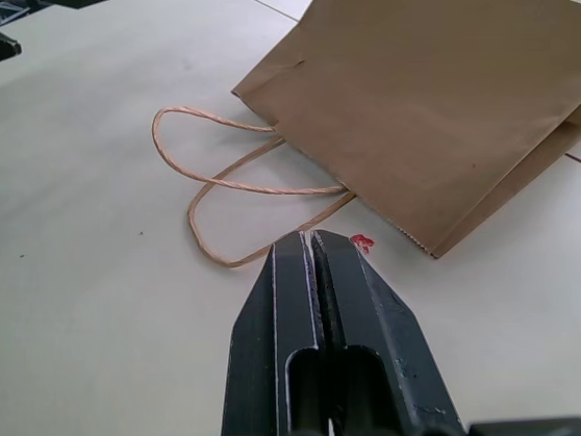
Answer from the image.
### Estimate the camera's range to point (x=191, y=133).
A. 0.16 m
B. 0.31 m
B

### Find the distance between point (x=390, y=25) and the camera.
A. 0.48 m
B. 0.26 m
C. 0.86 m
B

### What's the distance to point (x=215, y=229) from the camera position?
A. 0.05 m
B. 0.25 m
C. 0.11 m
B

### I want the one farther from the camera, point (x=412, y=242) or point (x=224, y=183).
A. point (x=412, y=242)
B. point (x=224, y=183)
B

